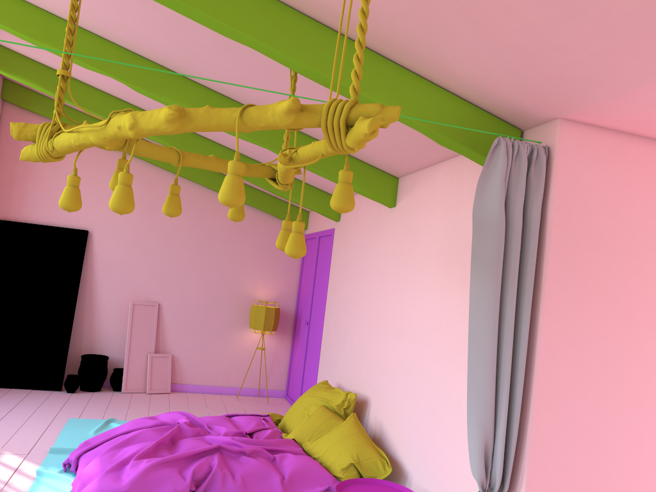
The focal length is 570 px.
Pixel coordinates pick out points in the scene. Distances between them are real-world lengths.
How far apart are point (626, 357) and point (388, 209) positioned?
2.78 metres

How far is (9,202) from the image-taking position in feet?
25.8

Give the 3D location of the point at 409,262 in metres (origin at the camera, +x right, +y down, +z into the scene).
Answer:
(0.71, 0.09, 5.00)

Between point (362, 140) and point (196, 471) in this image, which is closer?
point (362, 140)

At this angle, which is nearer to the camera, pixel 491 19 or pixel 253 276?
pixel 491 19

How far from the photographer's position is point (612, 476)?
129 inches

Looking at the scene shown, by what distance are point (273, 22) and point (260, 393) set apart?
662cm

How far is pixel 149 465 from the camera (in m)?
4.06

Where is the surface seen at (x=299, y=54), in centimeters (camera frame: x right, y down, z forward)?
(-16, -110, 317)

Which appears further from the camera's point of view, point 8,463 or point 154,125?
point 8,463

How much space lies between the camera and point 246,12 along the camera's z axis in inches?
122

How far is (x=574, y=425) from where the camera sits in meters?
3.22

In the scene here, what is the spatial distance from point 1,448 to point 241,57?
13.5ft

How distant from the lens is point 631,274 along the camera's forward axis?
3355mm

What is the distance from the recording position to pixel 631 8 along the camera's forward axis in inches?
87.7

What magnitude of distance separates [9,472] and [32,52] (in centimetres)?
418

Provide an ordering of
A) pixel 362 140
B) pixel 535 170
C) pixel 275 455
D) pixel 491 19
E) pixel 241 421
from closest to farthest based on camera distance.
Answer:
pixel 362 140 < pixel 491 19 < pixel 535 170 < pixel 275 455 < pixel 241 421

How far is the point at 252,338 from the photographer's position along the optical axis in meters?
8.75

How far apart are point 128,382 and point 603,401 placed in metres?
6.51

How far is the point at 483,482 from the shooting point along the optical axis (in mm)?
3218

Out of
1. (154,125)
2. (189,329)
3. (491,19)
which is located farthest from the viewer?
(189,329)

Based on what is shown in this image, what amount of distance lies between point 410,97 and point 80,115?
20.4 feet

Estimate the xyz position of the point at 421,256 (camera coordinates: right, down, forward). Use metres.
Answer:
(0.78, 0.03, 4.78)
